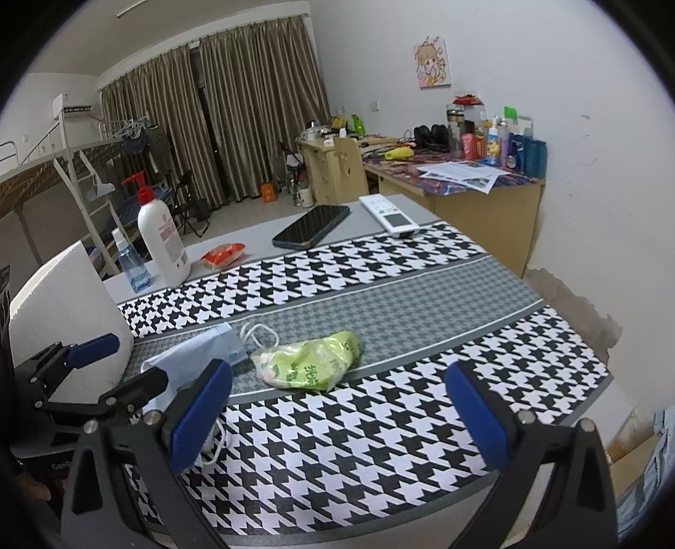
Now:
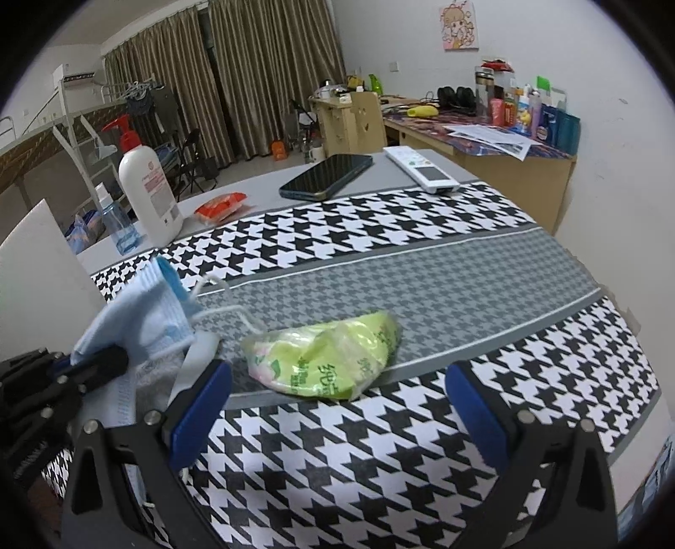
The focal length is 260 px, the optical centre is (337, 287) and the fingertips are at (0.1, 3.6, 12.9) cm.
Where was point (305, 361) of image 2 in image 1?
[296, 364]
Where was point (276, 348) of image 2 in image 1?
[276, 356]
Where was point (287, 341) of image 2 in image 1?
[284, 351]
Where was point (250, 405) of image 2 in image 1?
[258, 399]
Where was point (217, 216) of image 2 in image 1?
[221, 263]
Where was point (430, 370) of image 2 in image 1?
[385, 370]
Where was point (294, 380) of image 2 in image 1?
[289, 377]
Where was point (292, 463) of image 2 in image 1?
[288, 435]
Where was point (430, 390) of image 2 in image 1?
[384, 382]
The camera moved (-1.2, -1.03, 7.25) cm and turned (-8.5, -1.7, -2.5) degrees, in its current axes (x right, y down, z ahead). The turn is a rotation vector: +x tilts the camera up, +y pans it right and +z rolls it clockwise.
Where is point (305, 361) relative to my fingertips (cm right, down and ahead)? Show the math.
In image 1: (296, 364)
Lens distortion: small
Corrected for the turn = (296, 364) rotated by (8.5, 1.7, 2.5) degrees = (303, 322)
Disparity in y = 322 - 361 = -39 px
Pixels from centre = 322 - 287 = 35 px
Depth = (focal length · move down - pixels from centre · move ahead) / disparity = (260 · (-1.03) - 35 · 7.25) / (-39) = (-267.8 - 253.75) / (-39) = -521.55 / (-39) = 13.4 cm
Right of the camera = (x - centre x) · depth / focal length = (305 - 337) · 13.4 / 260 = -1.6 cm
Down from the camera = (y - centre y) · depth / focal length = (361 - 287) · 13.4 / 260 = 3.8 cm
From the fingertips = (right, down, depth) - fingertips = (-1.6, 3.8, 13.4) - (0.1, 3.6, 12.9) = (-1.7, 0.2, 0.5) cm
Between the fingers? yes
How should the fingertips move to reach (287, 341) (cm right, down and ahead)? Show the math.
In image 1: (284, 351)
Lens distortion: small
Corrected for the turn = (284, 351) rotated by (8.5, 1.7, 2.5) degrees = (291, 309)
Disparity in y = 309 - 341 = -32 px
Pixels from centre = 309 - 287 = 22 px
Depth = (focal length · move down - pixels from centre · move ahead) / disparity = (260 · (-1.03) - 22 · 7.25) / (-32) = (-267.8 - 159.5) / (-32) = -427.3 / (-32) = 13.4 cm
Right of the camera = (x - centre x) · depth / focal length = (287 - 337) · 13.4 / 260 = -2.6 cm
Down from the camera = (y - centre y) · depth / focal length = (341 - 287) · 13.4 / 260 = 2.8 cm
From the fingertips = (right, down, depth) - fingertips = (-2.6, 2.8, 13.4) - (0.1, 3.6, 12.9) = (-2.7, -0.8, 0.5) cm
Between the fingers? maybe
